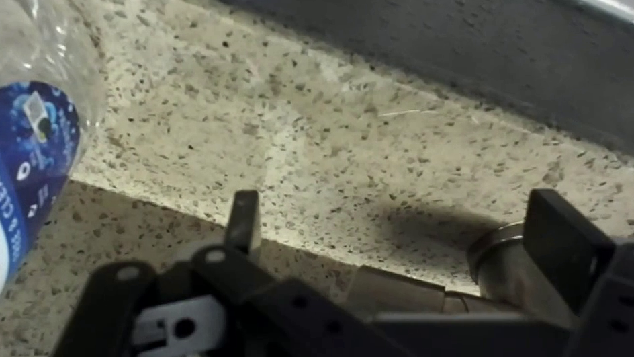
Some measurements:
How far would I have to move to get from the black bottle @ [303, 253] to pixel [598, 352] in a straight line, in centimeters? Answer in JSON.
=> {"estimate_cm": null}
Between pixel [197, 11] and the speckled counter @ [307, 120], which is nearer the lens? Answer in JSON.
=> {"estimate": "pixel [197, 11]"}
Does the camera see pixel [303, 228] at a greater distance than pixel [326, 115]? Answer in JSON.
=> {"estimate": true}
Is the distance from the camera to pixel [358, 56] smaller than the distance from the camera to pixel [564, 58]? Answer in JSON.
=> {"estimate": true}
